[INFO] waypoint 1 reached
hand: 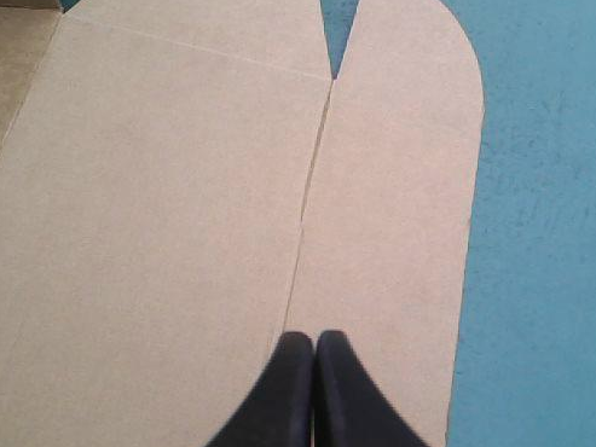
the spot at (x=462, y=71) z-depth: 16.0 inches
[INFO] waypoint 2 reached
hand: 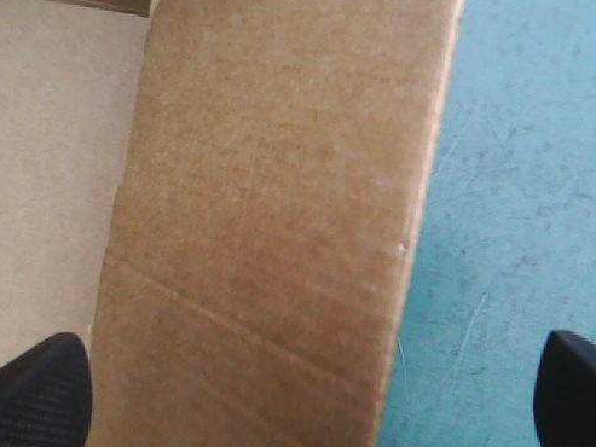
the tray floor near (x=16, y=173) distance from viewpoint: 9.2 inches
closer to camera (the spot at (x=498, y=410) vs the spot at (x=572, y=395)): The spot at (x=572, y=395)
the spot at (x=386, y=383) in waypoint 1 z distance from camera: 12.4 inches
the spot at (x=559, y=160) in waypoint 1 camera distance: 15.1 inches
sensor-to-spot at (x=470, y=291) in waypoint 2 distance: 8.8 inches
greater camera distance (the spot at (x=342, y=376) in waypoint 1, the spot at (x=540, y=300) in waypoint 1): The spot at (x=540, y=300) in waypoint 1
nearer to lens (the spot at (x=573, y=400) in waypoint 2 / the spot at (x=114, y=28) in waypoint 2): The spot at (x=573, y=400) in waypoint 2
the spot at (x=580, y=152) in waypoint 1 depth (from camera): 15.2 inches
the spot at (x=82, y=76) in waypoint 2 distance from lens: 9.1 inches
